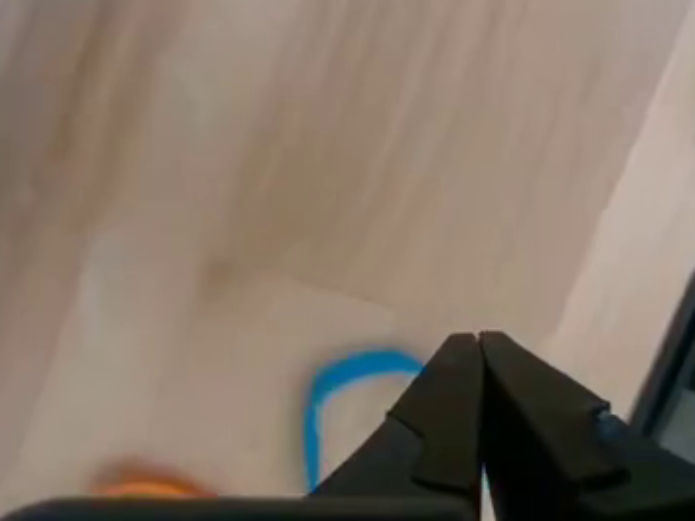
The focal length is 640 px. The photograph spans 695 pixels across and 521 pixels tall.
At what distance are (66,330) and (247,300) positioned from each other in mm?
35

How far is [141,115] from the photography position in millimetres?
121

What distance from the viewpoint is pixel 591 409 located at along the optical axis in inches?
2.84

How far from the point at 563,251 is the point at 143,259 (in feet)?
0.337

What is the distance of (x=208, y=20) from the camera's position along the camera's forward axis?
0.392ft

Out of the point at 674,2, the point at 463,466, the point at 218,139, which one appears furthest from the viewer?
the point at 674,2

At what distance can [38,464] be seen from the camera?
133 millimetres

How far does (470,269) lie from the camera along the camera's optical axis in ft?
0.510

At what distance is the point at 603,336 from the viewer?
0.584ft

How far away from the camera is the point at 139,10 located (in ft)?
0.379

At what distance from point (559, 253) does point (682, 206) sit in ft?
0.143

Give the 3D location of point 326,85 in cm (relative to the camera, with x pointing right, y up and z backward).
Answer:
(-0.4, 3.5, -13.0)

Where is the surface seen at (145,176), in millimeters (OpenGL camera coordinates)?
(-37, 16, -124)

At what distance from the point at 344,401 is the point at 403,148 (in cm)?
6.1

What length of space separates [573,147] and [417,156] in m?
0.044

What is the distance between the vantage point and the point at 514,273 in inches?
6.32

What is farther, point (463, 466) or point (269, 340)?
point (269, 340)

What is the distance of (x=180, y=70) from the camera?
0.395 ft

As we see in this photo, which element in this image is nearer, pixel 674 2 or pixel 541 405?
pixel 541 405

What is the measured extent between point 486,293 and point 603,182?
0.043 m

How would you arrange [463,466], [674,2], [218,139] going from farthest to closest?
[674,2] > [218,139] > [463,466]

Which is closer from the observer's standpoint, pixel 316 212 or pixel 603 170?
pixel 316 212

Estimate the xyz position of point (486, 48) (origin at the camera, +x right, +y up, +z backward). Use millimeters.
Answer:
(31, 47, -140)
